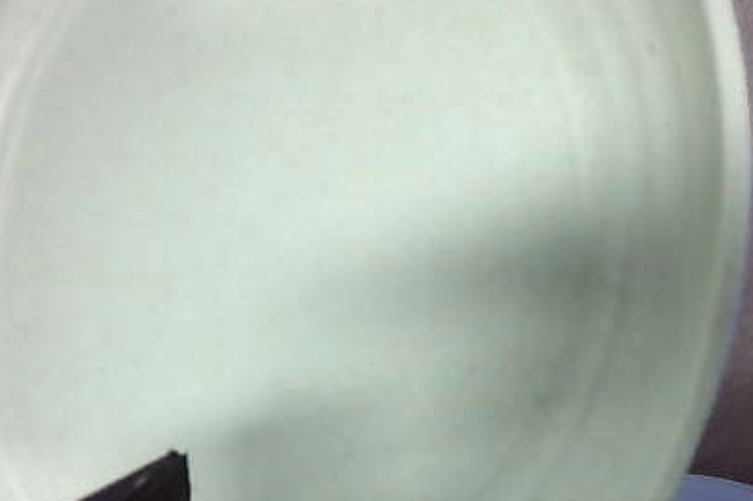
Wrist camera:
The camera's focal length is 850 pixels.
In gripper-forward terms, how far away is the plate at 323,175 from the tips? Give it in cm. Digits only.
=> 5
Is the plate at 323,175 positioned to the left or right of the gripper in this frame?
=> left
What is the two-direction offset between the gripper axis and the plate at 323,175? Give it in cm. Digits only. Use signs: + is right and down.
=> (-3, -4)
